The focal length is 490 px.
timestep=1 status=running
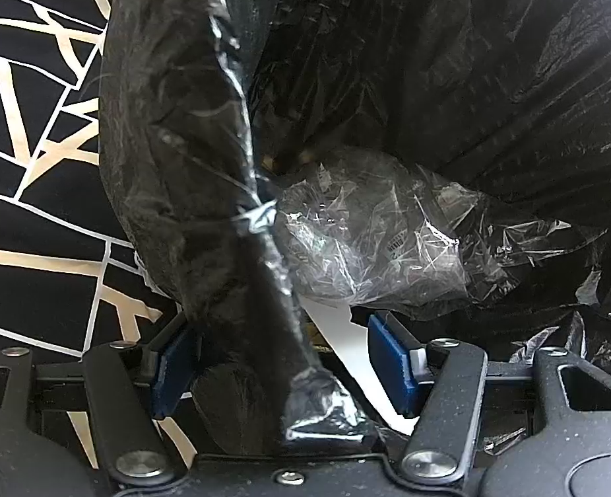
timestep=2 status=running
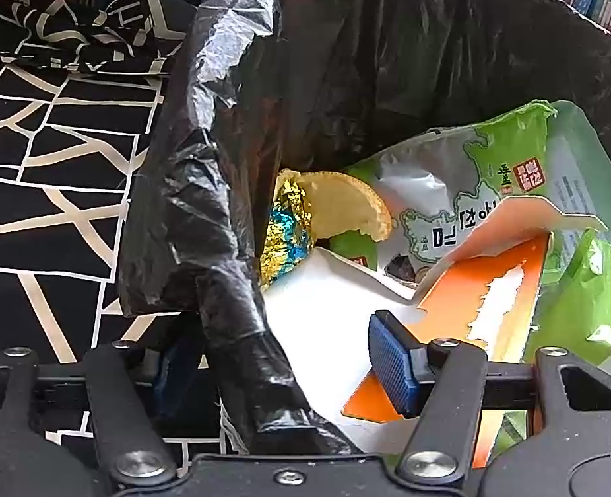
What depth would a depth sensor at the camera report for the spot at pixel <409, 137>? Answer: Approximately 297 mm.
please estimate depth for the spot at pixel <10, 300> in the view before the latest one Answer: 209 mm, roughly.
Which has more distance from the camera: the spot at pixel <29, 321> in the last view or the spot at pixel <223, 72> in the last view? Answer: I think the spot at pixel <29, 321> in the last view.
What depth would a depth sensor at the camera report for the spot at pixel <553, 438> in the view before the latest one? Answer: Roughly 65 mm from the viewpoint.
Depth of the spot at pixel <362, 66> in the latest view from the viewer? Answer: Estimated at 258 mm.
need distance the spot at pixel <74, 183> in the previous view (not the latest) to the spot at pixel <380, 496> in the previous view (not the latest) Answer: About 257 mm apart.
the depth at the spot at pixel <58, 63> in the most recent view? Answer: Around 392 mm.
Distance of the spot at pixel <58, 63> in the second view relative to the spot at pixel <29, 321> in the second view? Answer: Roughly 252 mm in a straight line.
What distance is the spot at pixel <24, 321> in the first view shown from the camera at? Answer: Roughly 210 mm.
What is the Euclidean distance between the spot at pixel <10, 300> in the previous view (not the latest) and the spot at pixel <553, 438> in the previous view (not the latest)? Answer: roughly 232 mm
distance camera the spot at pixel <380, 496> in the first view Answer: The spot at pixel <380, 496> in the first view sits about 58 mm away.
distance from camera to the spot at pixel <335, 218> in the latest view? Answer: 283 mm or so.
